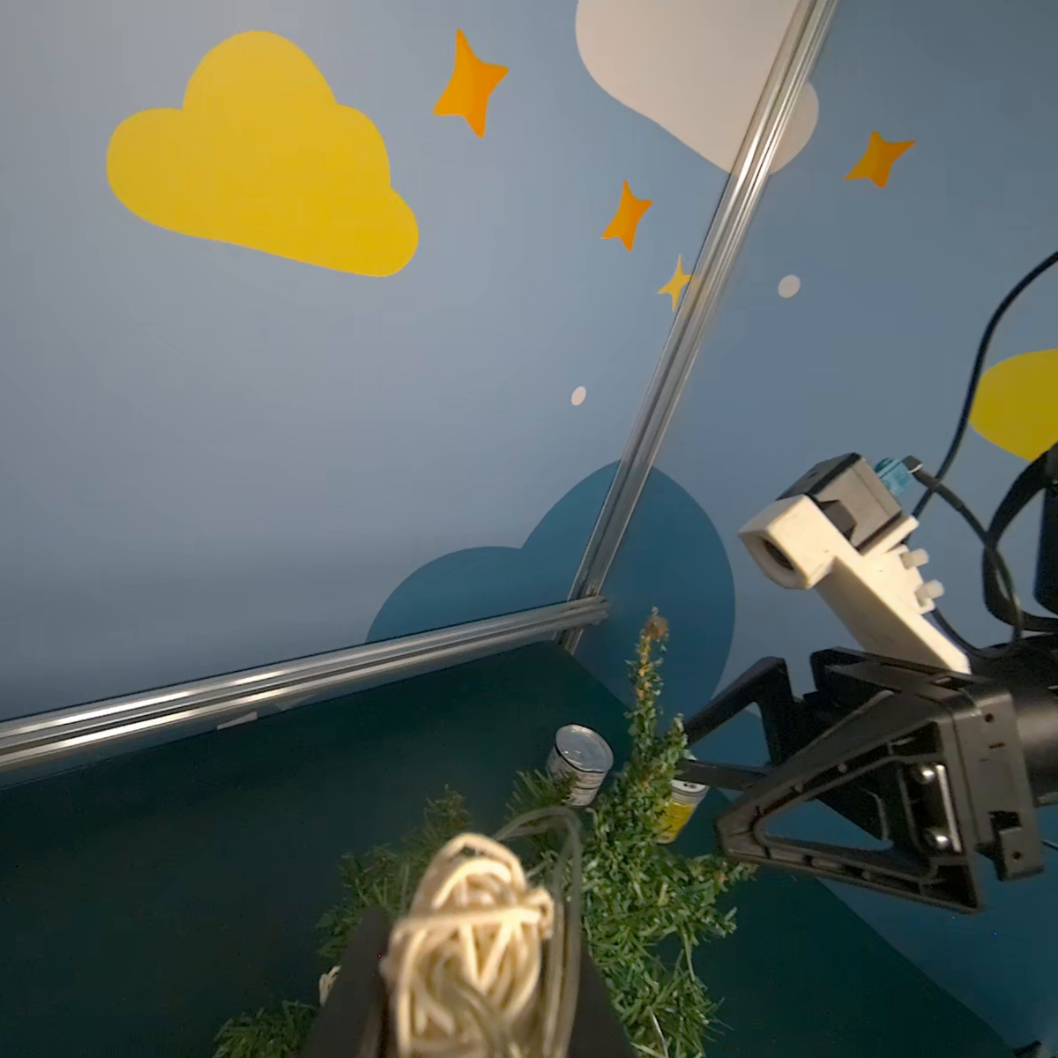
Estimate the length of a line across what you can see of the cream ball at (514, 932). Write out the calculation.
Real size: about 2.7 cm
Edge pixels: (391, 932), (582, 932)
Apparent size = 582 - 391 = 191 px
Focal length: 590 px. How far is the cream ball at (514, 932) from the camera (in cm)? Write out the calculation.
Distance from the camera = focal length * real size / apparent size = 590 * 2.7 / 191 = 8.3 cm
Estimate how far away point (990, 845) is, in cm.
18.9
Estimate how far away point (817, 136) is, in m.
0.67
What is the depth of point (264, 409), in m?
0.54
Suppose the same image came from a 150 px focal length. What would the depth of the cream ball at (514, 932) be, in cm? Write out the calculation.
Distance from the camera = focal length * real size / apparent size = 150 * 2.7 / 191 = 2.1 cm
